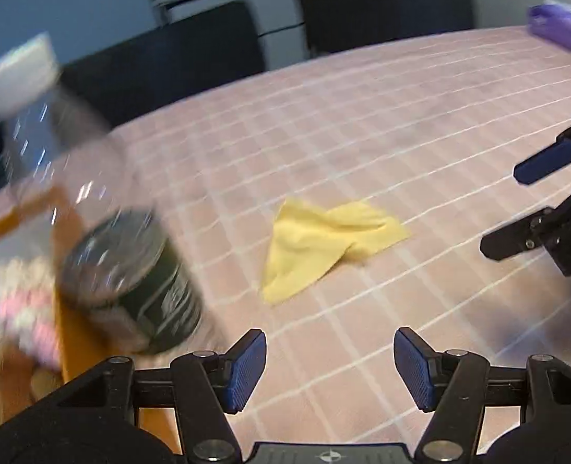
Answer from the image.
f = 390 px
[request] Range to the surface at (x=265, y=154)? Reply in plain English.
[reply] The distance between the camera and the surface at (x=265, y=154) comes out to 448 millimetres.
[request] how much further back is the surface at (x=187, y=128) compared to the surface at (x=277, y=387)
Reply in plain English.
[reply] The difference in camera distance, the surface at (x=187, y=128) minus the surface at (x=277, y=387), is 294 millimetres.
[request] depth from camera for the surface at (x=151, y=226)
Reply in plain English.
[reply] The surface at (x=151, y=226) sits 174 millimetres from the camera.
[request] between the surface at (x=46, y=333) and the surface at (x=486, y=308) which is further from camera
Reply in plain English.
[reply] In this photo, of the surface at (x=46, y=333) and the surface at (x=486, y=308), the more distant one is the surface at (x=486, y=308).
[request] Based on this photo, what's the distance between the surface at (x=151, y=226) and the surface at (x=486, y=308)? Reply in plain English.
[reply] A straight line from the surface at (x=151, y=226) to the surface at (x=486, y=308) would be 229 millimetres long.
[request] distance camera the surface at (x=275, y=369)
Reply in plain English.
[reply] The surface at (x=275, y=369) has a depth from the camera of 252 millimetres.
